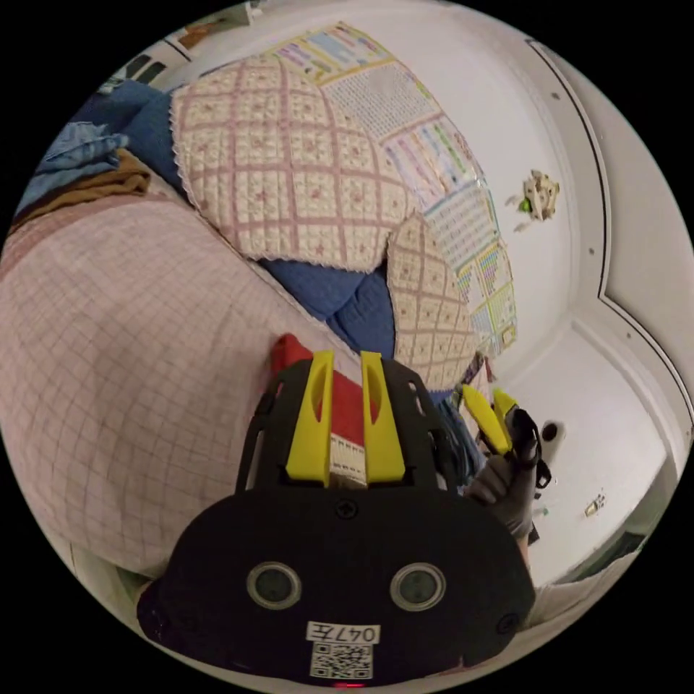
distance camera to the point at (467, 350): 50 in.
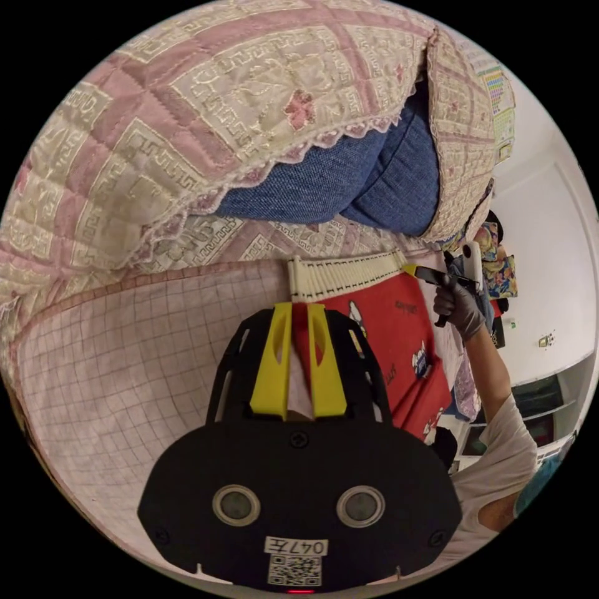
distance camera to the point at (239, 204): 7 in.
